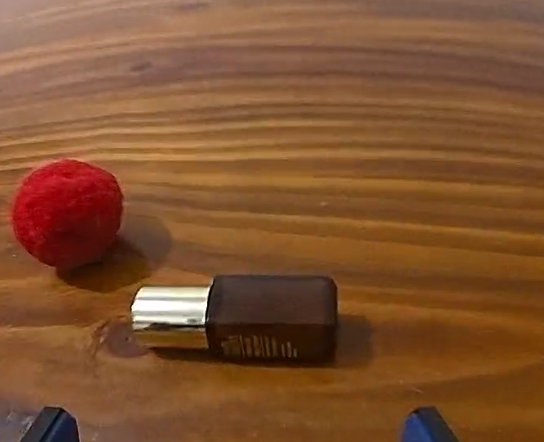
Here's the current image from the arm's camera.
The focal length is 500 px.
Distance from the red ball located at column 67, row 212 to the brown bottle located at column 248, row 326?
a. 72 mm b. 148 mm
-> a
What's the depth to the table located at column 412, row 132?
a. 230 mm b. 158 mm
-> a
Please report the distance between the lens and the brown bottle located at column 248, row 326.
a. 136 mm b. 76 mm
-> a
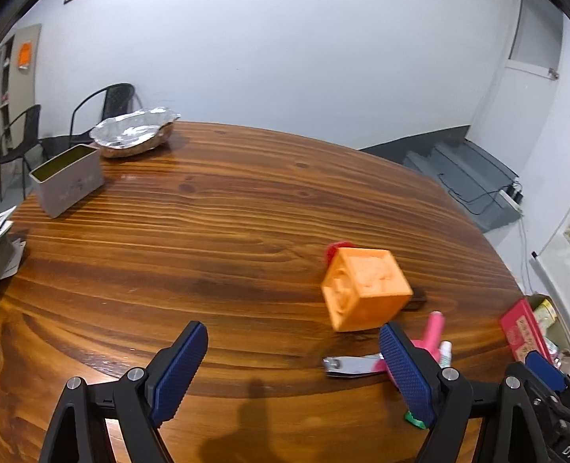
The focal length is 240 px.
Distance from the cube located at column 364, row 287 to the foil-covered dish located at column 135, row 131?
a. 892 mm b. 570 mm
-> b
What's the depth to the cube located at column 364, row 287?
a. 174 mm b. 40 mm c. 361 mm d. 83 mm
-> a
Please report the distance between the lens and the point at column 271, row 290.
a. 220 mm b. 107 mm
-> a
